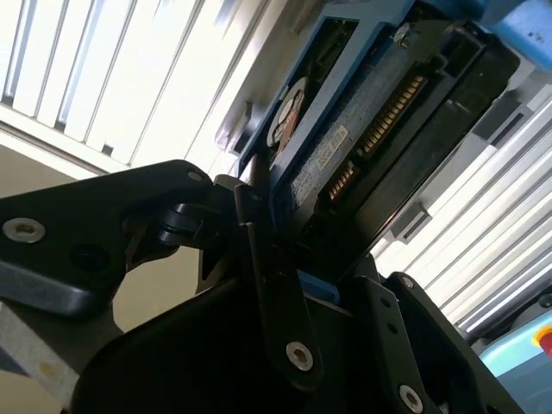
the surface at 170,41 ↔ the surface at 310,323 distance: 25cm
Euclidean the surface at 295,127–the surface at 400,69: 6cm
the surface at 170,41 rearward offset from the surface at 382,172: 16cm
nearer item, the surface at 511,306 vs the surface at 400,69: the surface at 400,69
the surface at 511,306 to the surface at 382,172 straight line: 42cm
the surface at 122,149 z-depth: 29cm
